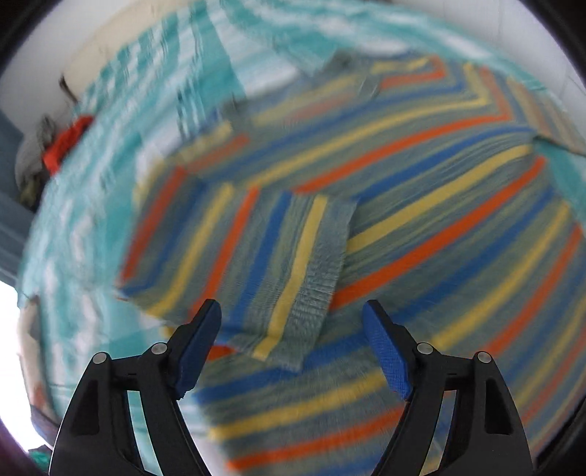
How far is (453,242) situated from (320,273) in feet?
0.276

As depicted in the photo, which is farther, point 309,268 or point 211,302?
point 309,268

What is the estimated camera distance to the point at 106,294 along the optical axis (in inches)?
6.82

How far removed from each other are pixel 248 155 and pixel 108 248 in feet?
0.608

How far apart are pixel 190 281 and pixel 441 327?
0.510 feet

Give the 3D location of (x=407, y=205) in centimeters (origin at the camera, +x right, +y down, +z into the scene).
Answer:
(7.4, -2.3, 12.6)

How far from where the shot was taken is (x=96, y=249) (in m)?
0.199

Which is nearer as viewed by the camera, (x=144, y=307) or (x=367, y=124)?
(x=144, y=307)

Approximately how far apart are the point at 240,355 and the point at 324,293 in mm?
62

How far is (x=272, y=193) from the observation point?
15.4cm

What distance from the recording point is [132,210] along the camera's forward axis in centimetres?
19.9

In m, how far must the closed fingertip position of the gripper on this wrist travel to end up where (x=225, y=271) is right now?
0.044

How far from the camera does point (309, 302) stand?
11.9 cm

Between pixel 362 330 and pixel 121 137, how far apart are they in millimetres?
463

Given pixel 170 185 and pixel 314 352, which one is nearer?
pixel 314 352

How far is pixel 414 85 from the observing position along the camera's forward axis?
157 mm

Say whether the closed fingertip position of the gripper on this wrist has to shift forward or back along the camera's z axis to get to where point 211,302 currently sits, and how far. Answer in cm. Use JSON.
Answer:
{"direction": "back", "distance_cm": 3.2}

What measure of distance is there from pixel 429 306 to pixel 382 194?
0.074 m

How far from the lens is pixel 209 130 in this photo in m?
0.200

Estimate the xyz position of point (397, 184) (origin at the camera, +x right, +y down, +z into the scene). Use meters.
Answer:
(0.071, -0.039, 0.133)

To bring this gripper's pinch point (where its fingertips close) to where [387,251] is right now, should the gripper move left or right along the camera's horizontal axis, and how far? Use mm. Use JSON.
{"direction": "right", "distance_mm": 56}

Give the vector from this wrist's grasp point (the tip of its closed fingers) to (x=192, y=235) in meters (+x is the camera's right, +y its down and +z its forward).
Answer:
(-0.069, -0.040, 0.021)

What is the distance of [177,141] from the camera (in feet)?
0.705

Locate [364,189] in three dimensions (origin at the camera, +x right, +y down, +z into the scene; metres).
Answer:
(0.049, -0.035, 0.138)

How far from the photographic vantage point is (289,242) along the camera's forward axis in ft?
0.444
